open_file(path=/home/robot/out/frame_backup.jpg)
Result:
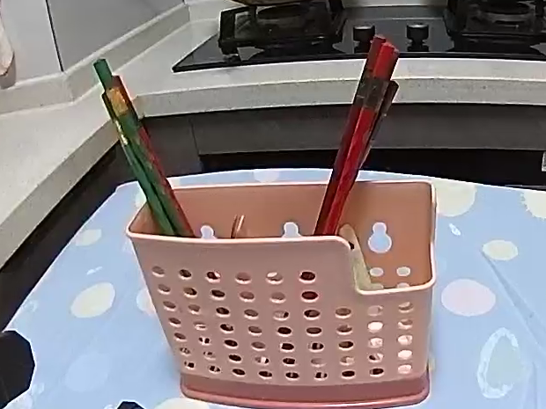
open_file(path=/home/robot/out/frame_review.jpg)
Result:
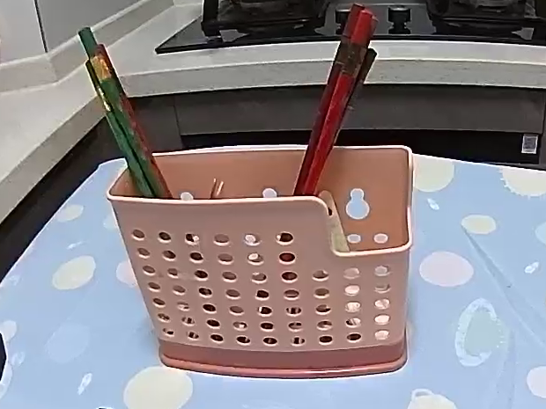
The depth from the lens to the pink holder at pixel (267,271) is 33 centimeters.
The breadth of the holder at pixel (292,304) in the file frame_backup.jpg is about 18 centimeters.
